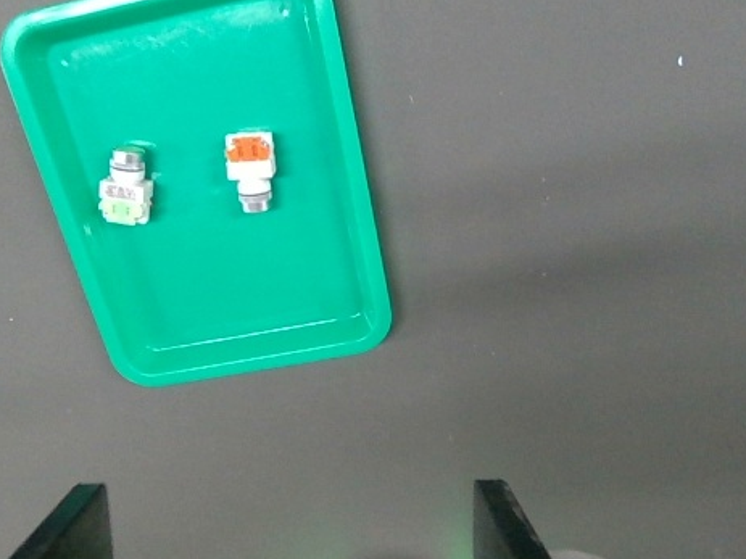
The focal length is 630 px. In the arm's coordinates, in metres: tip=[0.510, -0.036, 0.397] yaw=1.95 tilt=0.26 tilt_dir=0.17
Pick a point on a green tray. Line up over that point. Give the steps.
Green tray: at (211, 289)
Spot straight below the gripper: (345, 205)
Offset right in the image ~ -0.125 m
Offset up in the image ~ -0.079 m
Image right, in the arm's axes = (cos(yaw), sin(yaw)) = (cos(1.95), sin(1.95)) = (-0.370, 0.929)
Image up, in the arm's axes = (-sin(yaw), cos(yaw)) = (-0.929, -0.370)
Move = offset right * image right + offset up * image up = -0.125 * (-0.370, 0.929) + (-0.079) * (-0.929, -0.370) = (0.120, -0.087) m
Target = tip + move = (0.510, -0.036) + (0.120, -0.087) = (0.630, -0.123) m
Distance to move = sqrt(0.120**2 + (-0.087)**2) = 0.148 m
Lined up before moving (within 0.02 m)? 0.148 >= 0.02, so no
